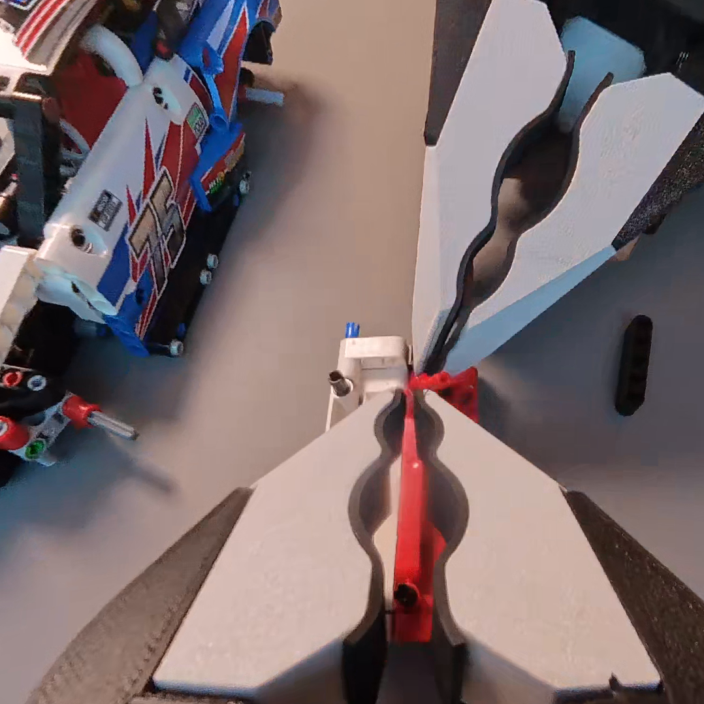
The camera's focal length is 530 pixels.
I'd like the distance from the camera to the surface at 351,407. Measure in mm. 178 mm
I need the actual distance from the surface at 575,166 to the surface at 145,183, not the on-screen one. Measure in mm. 134 mm
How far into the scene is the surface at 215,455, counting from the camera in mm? 178 mm
